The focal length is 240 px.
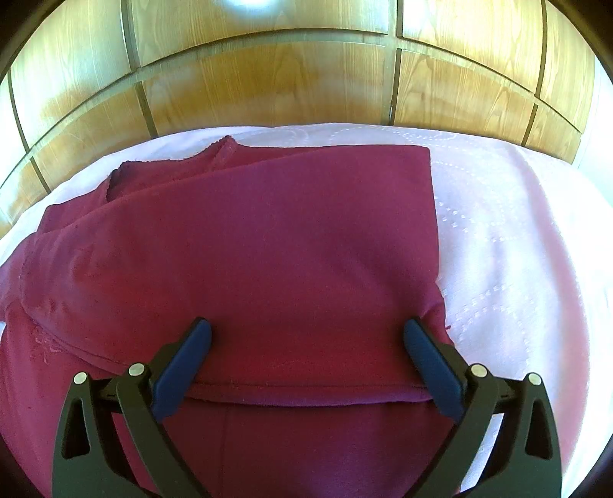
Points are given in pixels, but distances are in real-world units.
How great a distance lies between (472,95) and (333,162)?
15.49 inches

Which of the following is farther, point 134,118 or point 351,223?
point 134,118

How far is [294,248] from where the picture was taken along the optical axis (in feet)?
0.391

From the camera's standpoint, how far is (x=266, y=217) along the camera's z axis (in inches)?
4.92

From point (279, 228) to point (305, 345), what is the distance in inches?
2.37

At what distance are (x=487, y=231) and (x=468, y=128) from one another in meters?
0.339

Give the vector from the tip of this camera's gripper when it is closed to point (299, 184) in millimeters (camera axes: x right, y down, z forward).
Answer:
(-4, -77, 2)

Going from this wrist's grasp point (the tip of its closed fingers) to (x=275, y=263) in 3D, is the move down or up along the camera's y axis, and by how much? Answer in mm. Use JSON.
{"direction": "up", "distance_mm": 32}

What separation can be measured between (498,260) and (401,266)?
94mm

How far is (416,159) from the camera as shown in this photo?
0.470 feet

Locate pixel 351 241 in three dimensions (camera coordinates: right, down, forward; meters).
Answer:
(0.024, -0.007, 0.118)

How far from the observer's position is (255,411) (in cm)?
8.3

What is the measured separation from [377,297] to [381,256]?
0.82 inches

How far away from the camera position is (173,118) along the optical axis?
0.296 m

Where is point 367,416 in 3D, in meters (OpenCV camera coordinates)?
(0.027, 0.069, 0.080)

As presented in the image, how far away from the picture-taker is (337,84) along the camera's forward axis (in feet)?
0.931

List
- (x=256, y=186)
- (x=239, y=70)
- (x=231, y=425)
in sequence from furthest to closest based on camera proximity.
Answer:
(x=239, y=70) > (x=256, y=186) > (x=231, y=425)

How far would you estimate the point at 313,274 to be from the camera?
0.375 feet

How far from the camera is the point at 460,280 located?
4.68 inches

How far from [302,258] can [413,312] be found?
0.063m

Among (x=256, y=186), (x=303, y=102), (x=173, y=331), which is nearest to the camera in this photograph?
(x=173, y=331)

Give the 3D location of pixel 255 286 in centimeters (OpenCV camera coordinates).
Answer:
(-2.3, 1.5, 11.3)

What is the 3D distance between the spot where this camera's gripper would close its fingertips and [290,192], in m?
0.072

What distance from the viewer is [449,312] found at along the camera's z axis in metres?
0.107

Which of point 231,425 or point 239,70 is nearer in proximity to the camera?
point 231,425

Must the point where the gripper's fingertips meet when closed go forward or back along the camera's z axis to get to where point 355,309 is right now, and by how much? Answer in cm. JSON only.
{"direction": "back", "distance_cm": 2.2}

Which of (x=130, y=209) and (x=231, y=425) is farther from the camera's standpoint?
(x=130, y=209)
